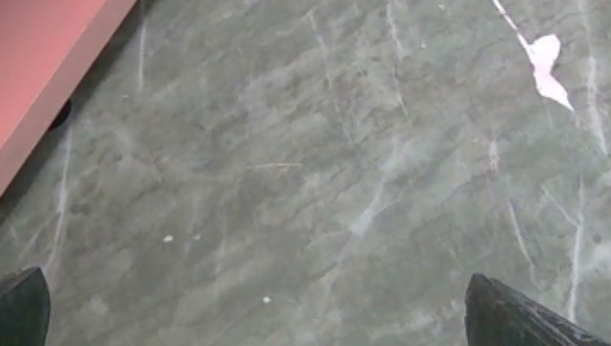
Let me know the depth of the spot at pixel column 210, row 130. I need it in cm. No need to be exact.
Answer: 29
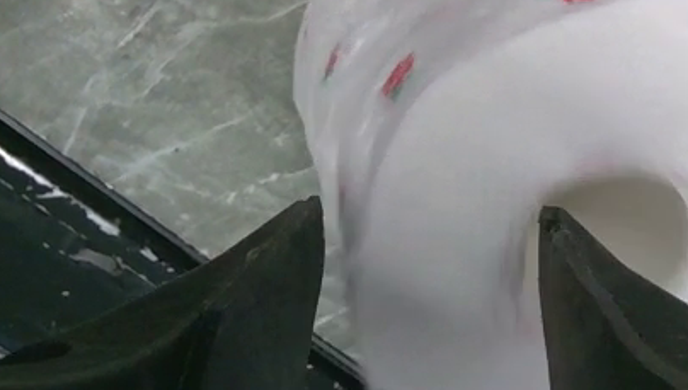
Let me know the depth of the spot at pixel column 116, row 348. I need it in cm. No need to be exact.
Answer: 8
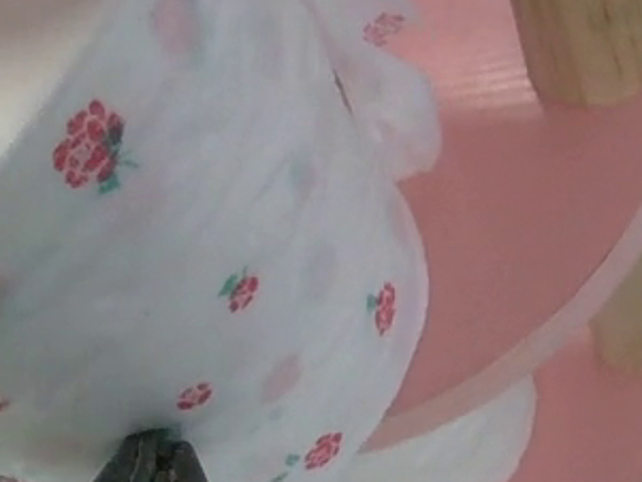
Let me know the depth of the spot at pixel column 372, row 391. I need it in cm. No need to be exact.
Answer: 17
